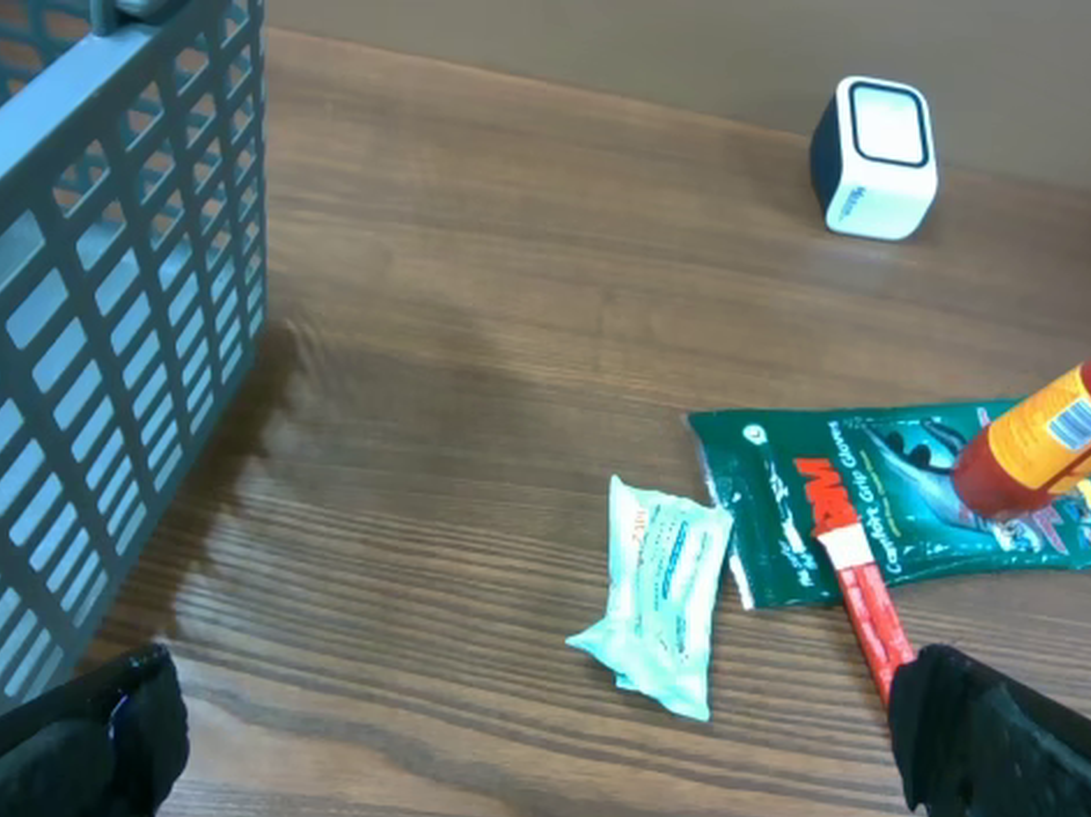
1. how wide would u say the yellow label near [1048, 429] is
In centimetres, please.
4 centimetres
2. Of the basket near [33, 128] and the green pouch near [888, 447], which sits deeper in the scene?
The green pouch
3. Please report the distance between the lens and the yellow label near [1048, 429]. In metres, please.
0.43 metres
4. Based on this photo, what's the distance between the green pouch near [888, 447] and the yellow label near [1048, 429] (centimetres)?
11 centimetres
